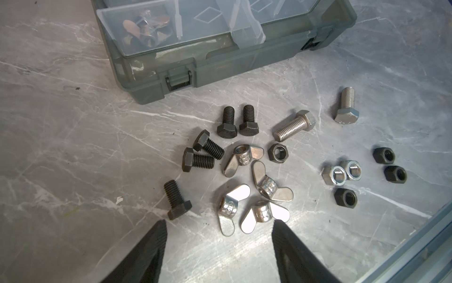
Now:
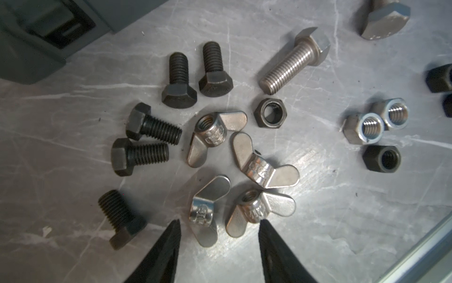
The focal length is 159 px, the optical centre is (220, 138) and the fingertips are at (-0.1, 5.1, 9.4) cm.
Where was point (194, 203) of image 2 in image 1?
[225, 199]
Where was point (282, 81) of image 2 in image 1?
[287, 135]
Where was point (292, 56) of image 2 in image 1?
[294, 123]
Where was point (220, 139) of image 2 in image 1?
[247, 162]
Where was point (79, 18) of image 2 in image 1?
[188, 81]
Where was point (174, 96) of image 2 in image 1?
[227, 130]
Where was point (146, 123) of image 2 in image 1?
[206, 142]
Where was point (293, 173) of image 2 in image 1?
[290, 193]
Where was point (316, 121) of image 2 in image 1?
[305, 165]
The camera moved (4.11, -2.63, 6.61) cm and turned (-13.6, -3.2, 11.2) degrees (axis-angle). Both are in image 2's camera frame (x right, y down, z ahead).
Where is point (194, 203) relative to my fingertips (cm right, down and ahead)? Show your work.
In image 1: (225, 199)
Lens distortion: small
Without the rotation = (225, 199) rotated by (13.6, 3.2, -11.2) degrees = (241, 156)
Parallax in x = 241 - 194 = 47 px
Pixels from centre = 241 - 220 = 21 px
Depth = (focal length * move right - pixels from centre * move ahead) / parallax = (159 * 4.11 - 21 * 6.61) / 47 = (653.49 - 138.81) / 47 = 514.68 / 47 = 11.0 cm
Right of the camera ≈ -1.8 cm
Down from the camera ≈ 4.1 cm
From the fingertips = (right, down, depth) - fingertips = (-1.8, 4.1, 11.0) - (-0.1, 5.1, 9.4) = (-1.7, -1.0, 1.6) cm
Would the fingertips close on that exact spot? no
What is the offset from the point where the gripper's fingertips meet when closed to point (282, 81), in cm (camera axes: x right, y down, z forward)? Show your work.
In image 1: (287, 135)
Lens distortion: small
Without the rotation = (287, 135) rotated by (13.6, 3.2, -11.2) degrees = (295, 81)
Parallax in x = 295 - 282 = 13 px
Pixels from centre = 295 - 220 = 75 px
Depth = (focal length * move right - pixels from centre * move ahead) / parallax = (159 * 4.11 - 75 * 6.61) / 13 = (653.49 - 495.75) / 13 = 157.74 / 13 = 12.1 cm
Right of the camera ≈ 4.7 cm
Down from the camera ≈ -4.1 cm
From the fingertips = (right, down, depth) - fingertips = (4.7, -4.1, 12.1) - (-0.1, 5.1, 9.4) = (4.8, -9.2, 2.7) cm
Would the fingertips close on that exact spot? no
